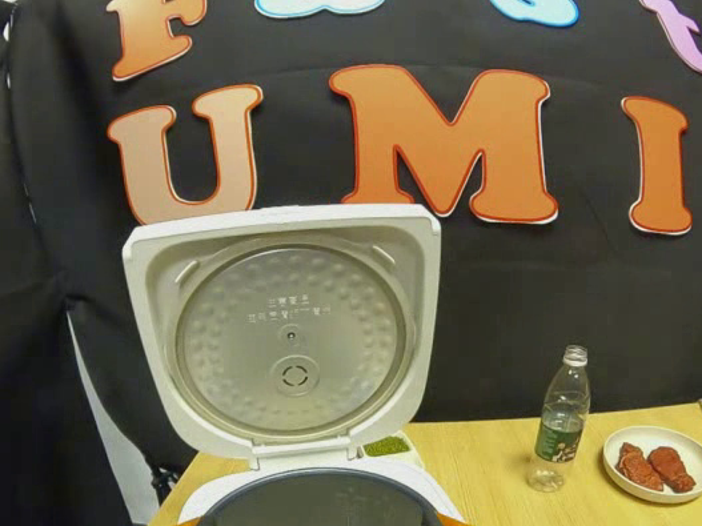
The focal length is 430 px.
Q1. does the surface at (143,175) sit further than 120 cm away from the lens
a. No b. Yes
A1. a

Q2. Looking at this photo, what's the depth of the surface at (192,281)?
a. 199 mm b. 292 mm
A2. b

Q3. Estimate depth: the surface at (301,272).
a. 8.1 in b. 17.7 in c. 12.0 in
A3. c

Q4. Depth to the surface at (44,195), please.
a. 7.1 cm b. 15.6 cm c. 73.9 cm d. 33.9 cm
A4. c

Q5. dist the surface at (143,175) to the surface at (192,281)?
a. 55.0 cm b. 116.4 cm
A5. a

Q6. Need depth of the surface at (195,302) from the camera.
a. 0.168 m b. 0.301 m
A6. b

